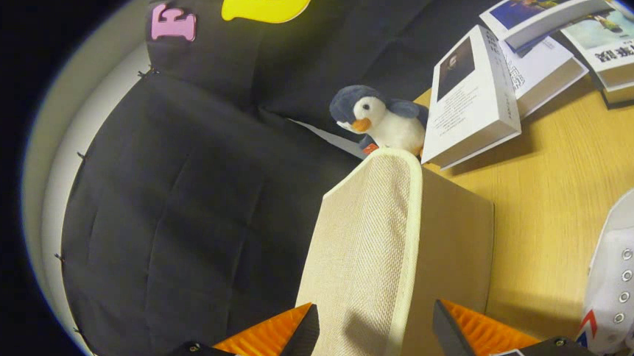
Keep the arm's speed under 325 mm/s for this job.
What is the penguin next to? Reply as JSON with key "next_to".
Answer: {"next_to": ["beige fabric box", "books"]}
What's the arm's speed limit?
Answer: The arm's speed must stay under 325 mm/s.
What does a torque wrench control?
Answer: How tightly a fastener is turned
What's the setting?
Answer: It is a light wooden tabletop with black fabric hung behind it.
does the camera sit more than 0.5 m from the point at (218, 143)
Answer: Yes.
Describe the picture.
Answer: A gripper with orange pads faces a beige fabric box, with a plush penguin, thick books and part of a white shoe nearby on a wooden surface.
how far between the beige fabric storage box at (452, 244) and the point at (263, 229)
A rough figure will do. Tell me briefly.
Answer: 0.90 m
Camera-to-wooden table at (559, 163) range? A rough figure will do. Tell me briefly.
Answer: 0.17 m from the camera.
0.4 m — is the beige fabric storage box at (452, 244) closer than that to the camera?
Answer: Yes.
